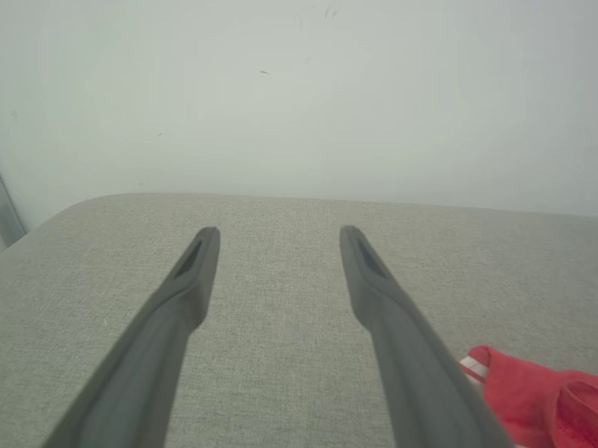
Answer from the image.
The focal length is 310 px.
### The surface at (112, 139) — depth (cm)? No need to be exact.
From where the picture was taken, the surface at (112, 139) is about 60 cm away.

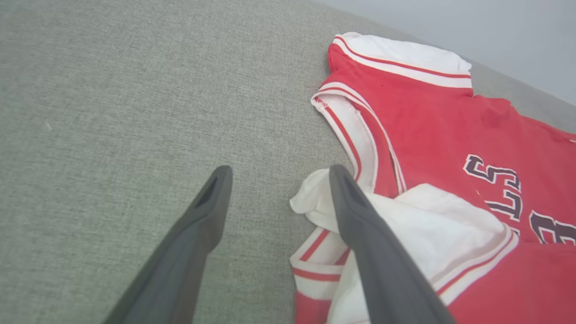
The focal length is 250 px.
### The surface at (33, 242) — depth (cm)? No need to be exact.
From where the picture was taken, the surface at (33, 242) is about 12 cm away.

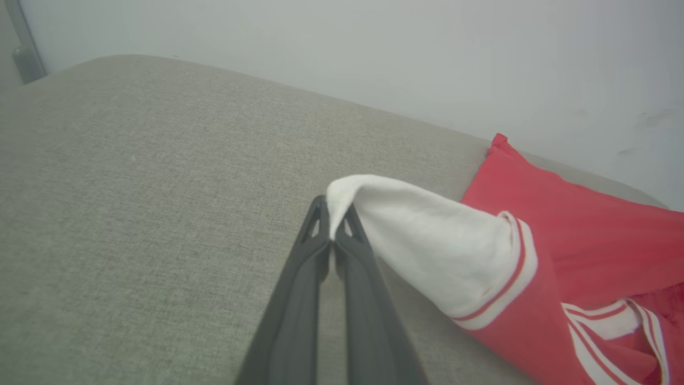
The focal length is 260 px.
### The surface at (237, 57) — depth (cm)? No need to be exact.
From where the picture was taken, the surface at (237, 57) is about 55 cm away.

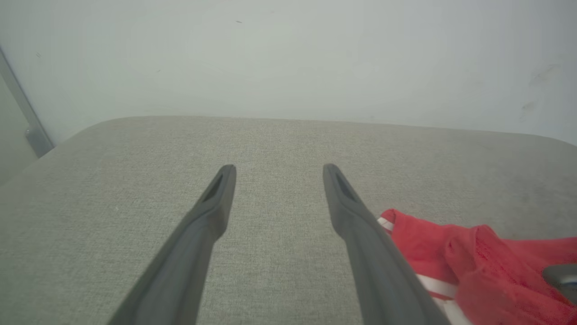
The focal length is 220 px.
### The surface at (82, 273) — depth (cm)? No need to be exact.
From where the picture was taken, the surface at (82, 273) is about 18 cm away.

